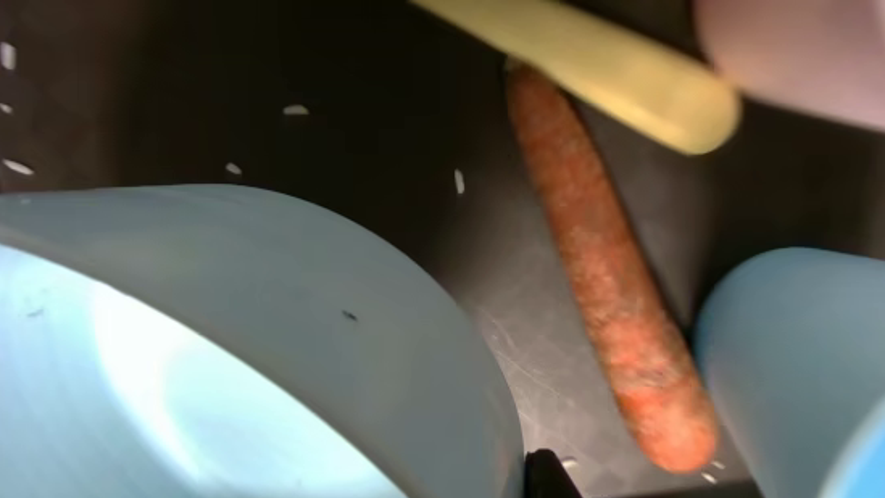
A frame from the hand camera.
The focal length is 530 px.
The estimate for the length of the thin orange-brown stick is 126 mm.
The physical width of the thin orange-brown stick comes out to 20 mm.
